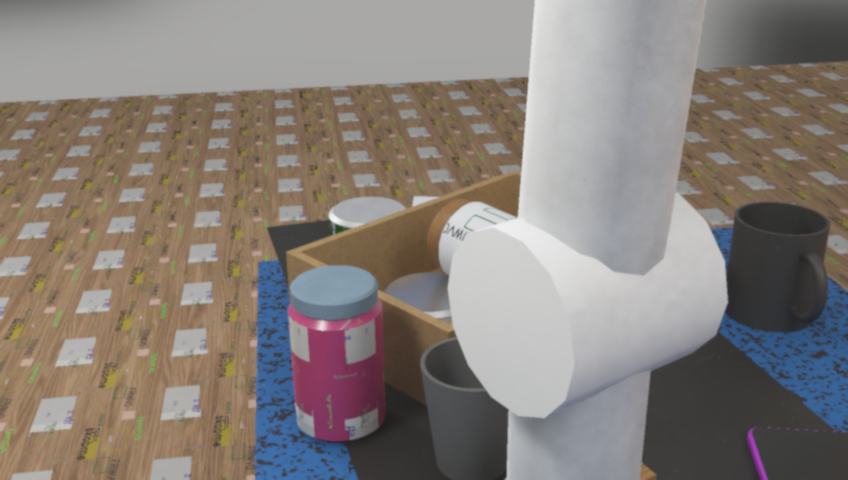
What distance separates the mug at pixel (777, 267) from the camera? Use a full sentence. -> From where the picture was taken, the mug at pixel (777, 267) is about 81.5 cm away.
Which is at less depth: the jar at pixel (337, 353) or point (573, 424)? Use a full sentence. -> From the camera's viewpoint, the closer of the jar at pixel (337, 353) and point (573, 424) is point (573, 424).
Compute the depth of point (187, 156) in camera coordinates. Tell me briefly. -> Point (187, 156) sits 422.9 cm from the camera.
